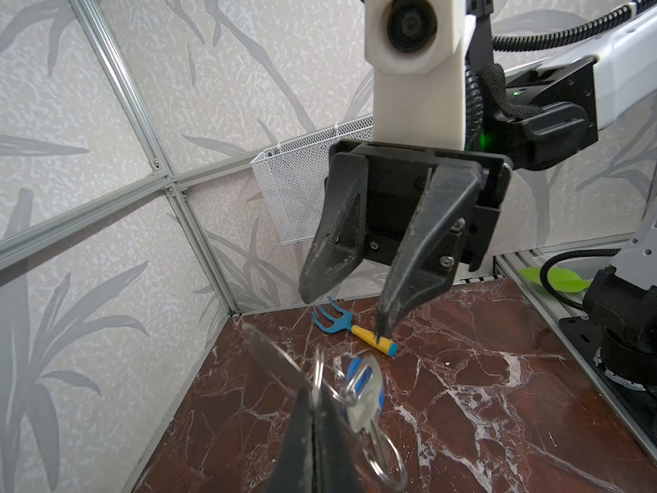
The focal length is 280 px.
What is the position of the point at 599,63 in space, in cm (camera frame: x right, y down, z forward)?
(19.3, -12.2, 20.7)

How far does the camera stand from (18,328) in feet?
1.20

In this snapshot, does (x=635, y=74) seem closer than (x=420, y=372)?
Yes

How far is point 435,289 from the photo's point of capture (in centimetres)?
15.1

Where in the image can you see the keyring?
(272, 354)

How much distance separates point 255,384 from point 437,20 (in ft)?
1.94

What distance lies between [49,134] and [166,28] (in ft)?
0.96

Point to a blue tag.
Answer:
(382, 400)

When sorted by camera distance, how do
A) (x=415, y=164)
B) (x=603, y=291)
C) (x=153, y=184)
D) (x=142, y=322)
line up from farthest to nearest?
(x=153, y=184)
(x=142, y=322)
(x=603, y=291)
(x=415, y=164)

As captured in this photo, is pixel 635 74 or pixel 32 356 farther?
pixel 32 356

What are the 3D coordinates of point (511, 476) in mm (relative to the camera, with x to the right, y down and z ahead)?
(219, 258, 344)

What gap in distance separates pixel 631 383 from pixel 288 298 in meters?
0.67

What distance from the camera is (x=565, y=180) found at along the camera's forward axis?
605mm

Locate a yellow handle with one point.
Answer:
(368, 338)

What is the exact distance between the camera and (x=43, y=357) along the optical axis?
388 millimetres

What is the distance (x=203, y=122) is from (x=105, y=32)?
9.29 inches

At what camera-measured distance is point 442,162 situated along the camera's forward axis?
0.15 metres

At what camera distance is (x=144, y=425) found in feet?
1.69

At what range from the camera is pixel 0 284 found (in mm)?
354

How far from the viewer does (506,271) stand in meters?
0.64
